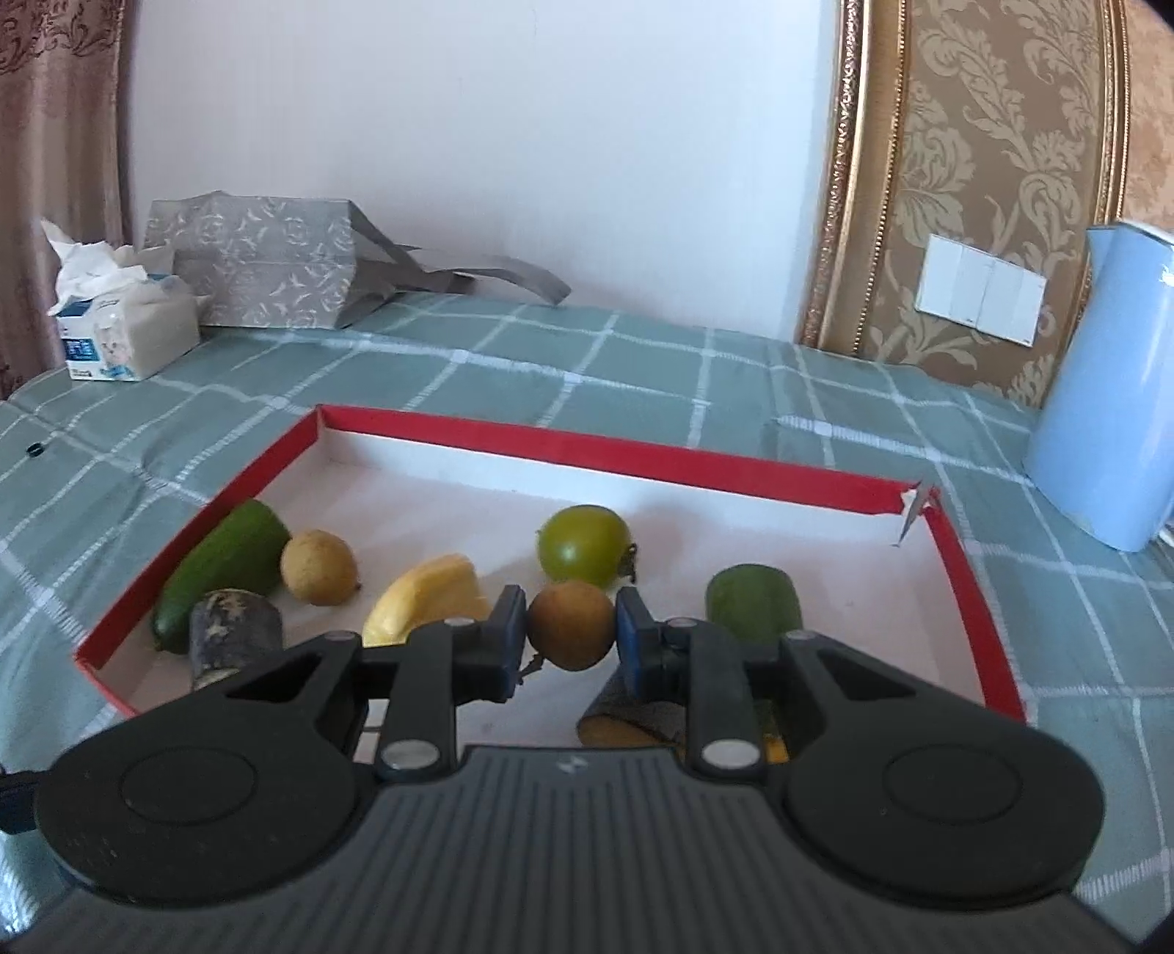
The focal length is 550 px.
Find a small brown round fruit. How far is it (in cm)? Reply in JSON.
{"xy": [571, 637], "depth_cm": 11.9}
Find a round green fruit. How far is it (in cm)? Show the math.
Pixel: (582, 546)
Endpoints: (536, 545), (635, 548)
Span in the image = √((635 - 536)² + (548 - 545)²) = 99 px
Physical span ≈ 3.8 cm
Depth = focal length × physical span / span in the image = 550 × 3.8 / 99 = 21.1 cm
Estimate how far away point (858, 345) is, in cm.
54.5
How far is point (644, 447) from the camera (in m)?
0.255
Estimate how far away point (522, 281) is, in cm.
53.4
